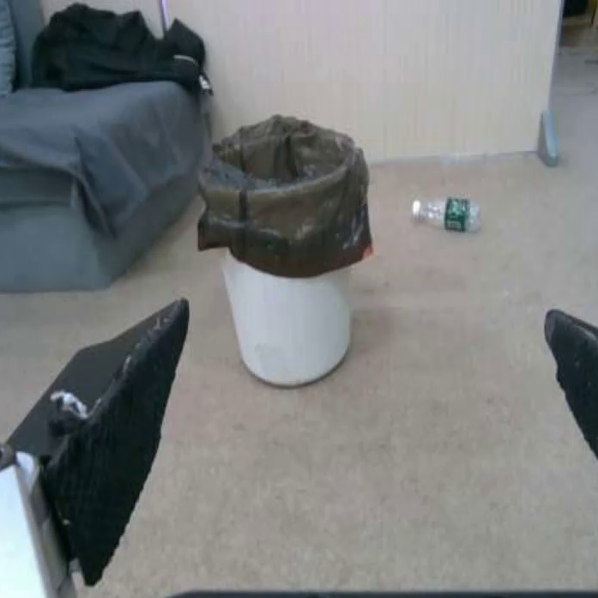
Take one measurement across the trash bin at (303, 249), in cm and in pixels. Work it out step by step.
Real size: about 21.0 cm
Edge pixels: (226, 254), (371, 246)
Size in the image = sqrt((371 - 226)^2 + (254 - 246)^2) = 145 px
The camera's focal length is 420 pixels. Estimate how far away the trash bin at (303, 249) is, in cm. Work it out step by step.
Distance from the camera = focal length * real size / size in the image = 420 * 21.0 / 145 = 60.8 cm
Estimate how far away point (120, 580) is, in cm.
45.4
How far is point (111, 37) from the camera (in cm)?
136.3
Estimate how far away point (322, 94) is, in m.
1.508
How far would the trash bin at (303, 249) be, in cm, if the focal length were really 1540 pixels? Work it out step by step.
Distance from the camera = focal length * real size / size in the image = 1540 * 21.0 / 145 = 223.0 cm
